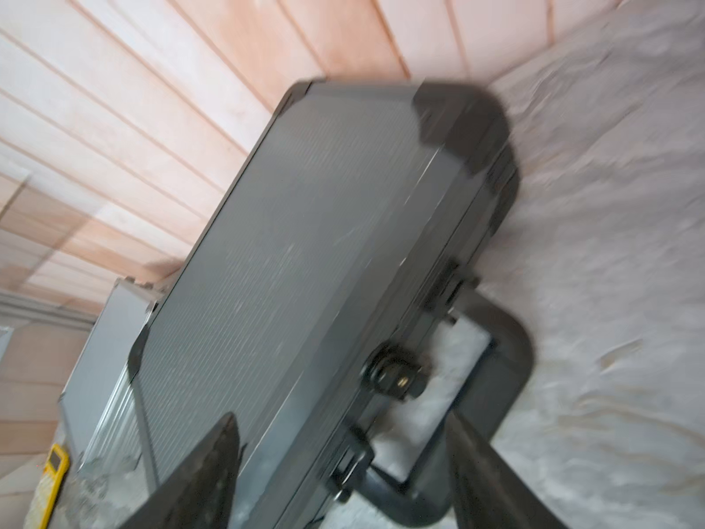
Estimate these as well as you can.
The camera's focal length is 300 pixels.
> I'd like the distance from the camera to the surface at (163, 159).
37.7 centimeters
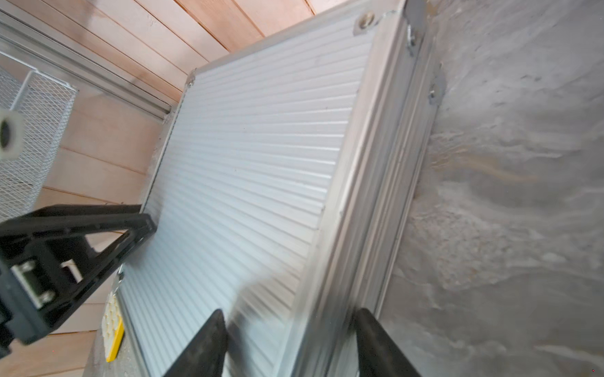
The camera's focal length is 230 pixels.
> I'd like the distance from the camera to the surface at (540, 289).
9.0 centimeters
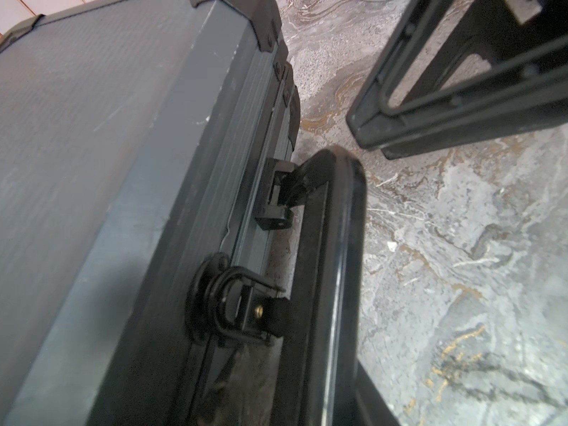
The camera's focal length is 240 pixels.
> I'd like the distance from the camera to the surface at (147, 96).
9.3 centimeters
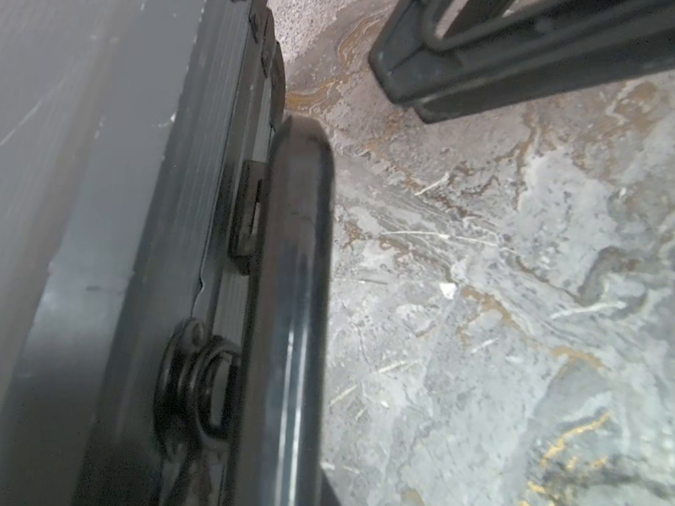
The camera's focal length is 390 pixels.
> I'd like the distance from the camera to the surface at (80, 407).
5.8 centimeters
